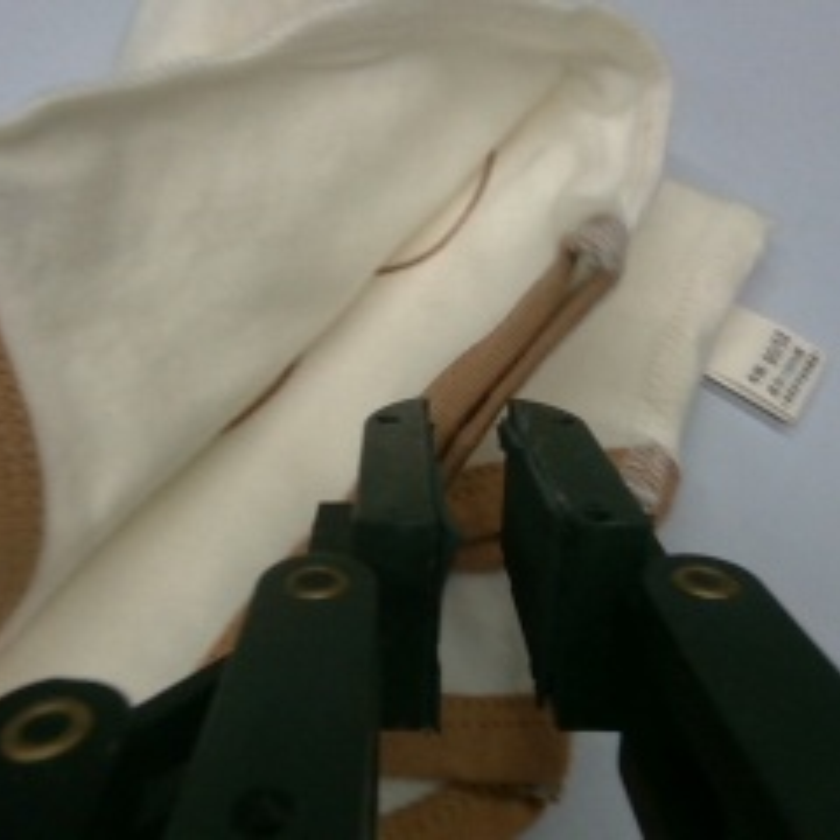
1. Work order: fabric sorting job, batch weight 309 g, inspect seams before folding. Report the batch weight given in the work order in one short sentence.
The batch weight is 309 g.
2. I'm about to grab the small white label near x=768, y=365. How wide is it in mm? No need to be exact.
19
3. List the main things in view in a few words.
Cream fabric item with brown trim, printed tag, dark gripper
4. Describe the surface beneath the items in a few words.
A plain, pale bluish-grey surface
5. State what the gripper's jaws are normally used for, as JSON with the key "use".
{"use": "grasping and holding objects"}
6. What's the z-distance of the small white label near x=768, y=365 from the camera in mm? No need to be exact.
147
